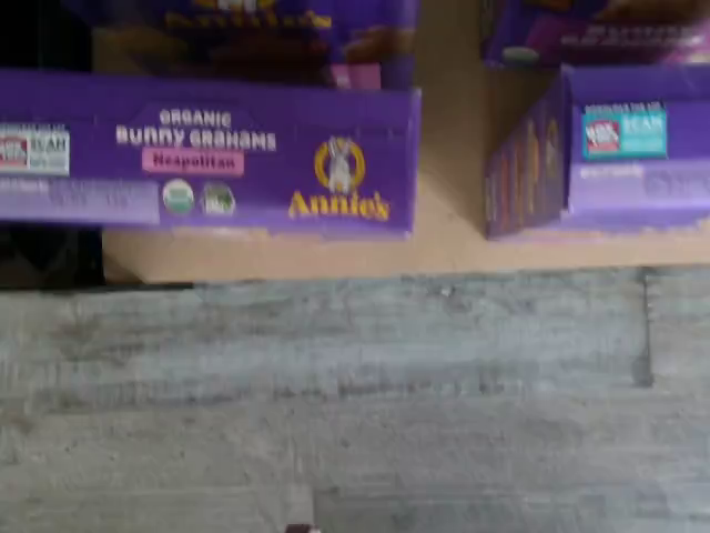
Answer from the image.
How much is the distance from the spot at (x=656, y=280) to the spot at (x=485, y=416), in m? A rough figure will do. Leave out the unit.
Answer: 0.15
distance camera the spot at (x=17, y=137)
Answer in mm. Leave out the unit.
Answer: 211
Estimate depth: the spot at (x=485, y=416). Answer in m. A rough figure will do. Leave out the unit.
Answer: 0.47
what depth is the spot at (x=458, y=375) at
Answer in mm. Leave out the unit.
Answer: 474
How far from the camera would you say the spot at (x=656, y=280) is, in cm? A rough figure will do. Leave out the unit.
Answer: 47
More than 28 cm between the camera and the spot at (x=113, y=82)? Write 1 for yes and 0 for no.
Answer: 0
